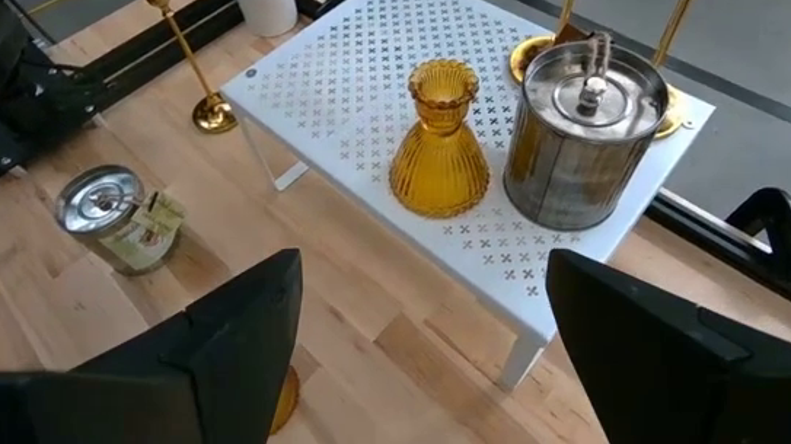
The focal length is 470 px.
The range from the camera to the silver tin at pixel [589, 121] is 9.7 inches.
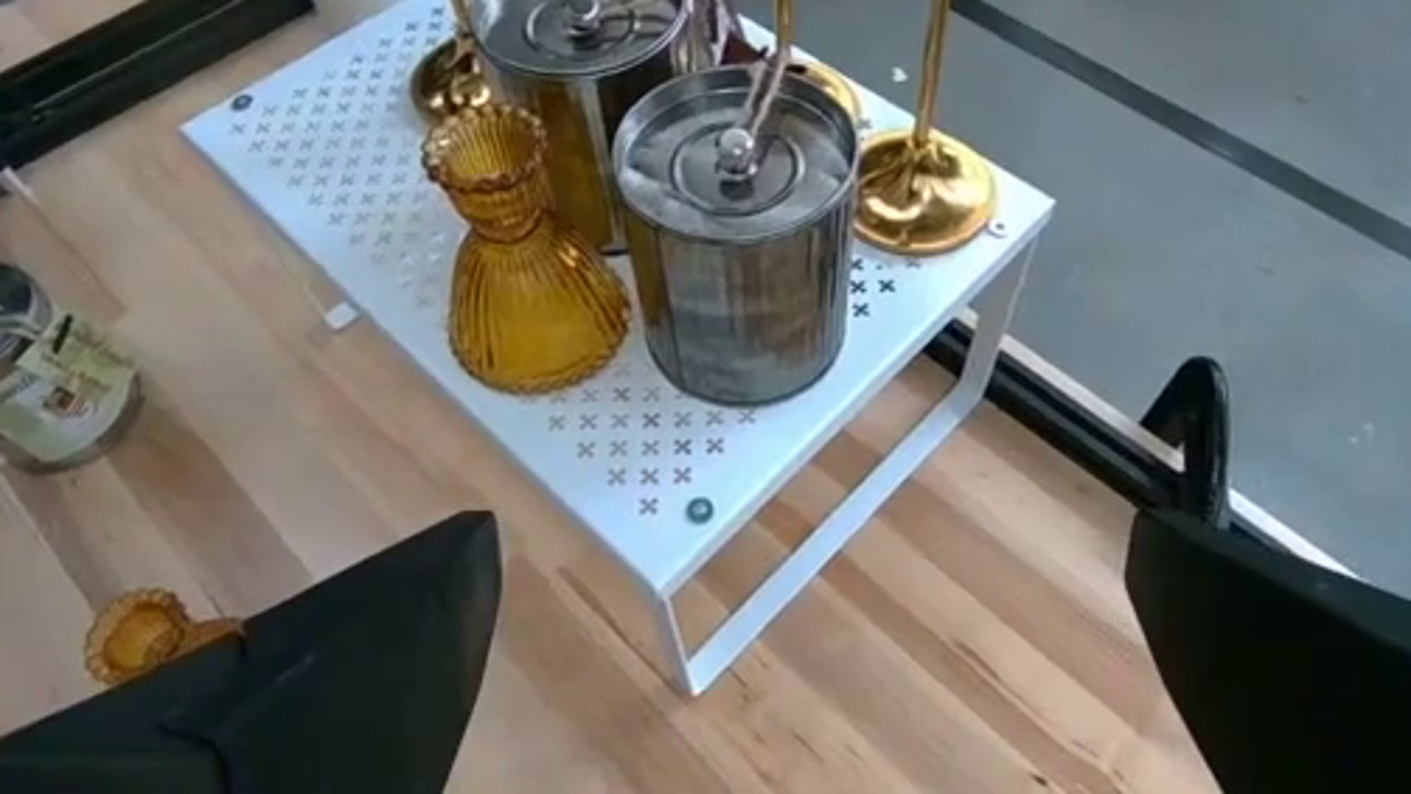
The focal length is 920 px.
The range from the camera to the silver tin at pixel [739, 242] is 10.2 inches.
